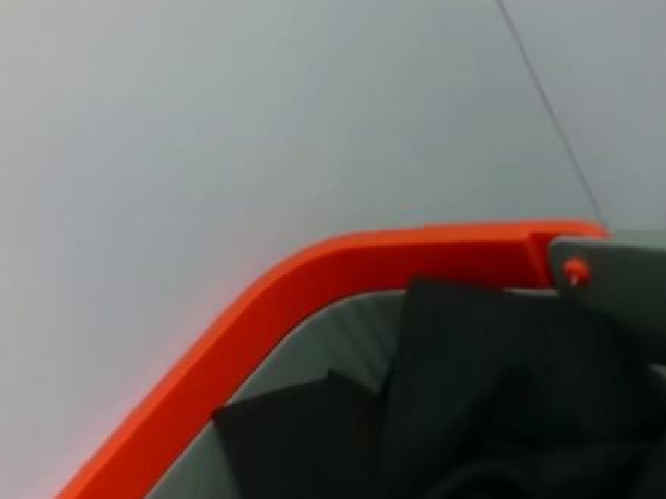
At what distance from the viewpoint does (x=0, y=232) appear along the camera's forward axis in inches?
11.44

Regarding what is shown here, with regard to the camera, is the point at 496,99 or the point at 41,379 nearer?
the point at 41,379

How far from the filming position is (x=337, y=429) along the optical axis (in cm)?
32.0

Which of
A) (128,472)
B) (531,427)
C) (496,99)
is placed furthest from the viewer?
(496,99)

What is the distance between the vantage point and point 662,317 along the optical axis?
0.893 ft

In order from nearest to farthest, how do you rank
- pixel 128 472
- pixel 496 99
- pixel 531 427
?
pixel 531 427, pixel 128 472, pixel 496 99

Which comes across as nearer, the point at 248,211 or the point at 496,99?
the point at 248,211

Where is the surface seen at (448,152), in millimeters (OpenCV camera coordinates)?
(52, -44, 413)

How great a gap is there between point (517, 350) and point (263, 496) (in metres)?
0.10

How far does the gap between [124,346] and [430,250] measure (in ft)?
0.37

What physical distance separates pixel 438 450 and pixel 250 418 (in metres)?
0.10

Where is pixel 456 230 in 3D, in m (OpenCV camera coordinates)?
(0.043, -0.007, 0.320)

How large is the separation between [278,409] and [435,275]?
74mm

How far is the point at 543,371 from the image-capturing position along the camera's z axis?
266 mm

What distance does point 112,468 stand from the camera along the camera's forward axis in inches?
12.47

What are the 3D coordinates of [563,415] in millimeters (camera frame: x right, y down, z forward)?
(64, 46, 260)

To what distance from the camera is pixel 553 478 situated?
0.25 metres

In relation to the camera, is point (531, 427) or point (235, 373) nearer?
point (531, 427)

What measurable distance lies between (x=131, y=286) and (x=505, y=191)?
7.76 inches

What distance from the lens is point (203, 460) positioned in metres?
0.33

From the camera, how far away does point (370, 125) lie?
1.257 ft

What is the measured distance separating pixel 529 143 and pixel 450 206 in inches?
2.43

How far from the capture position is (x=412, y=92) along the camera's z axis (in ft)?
1.30
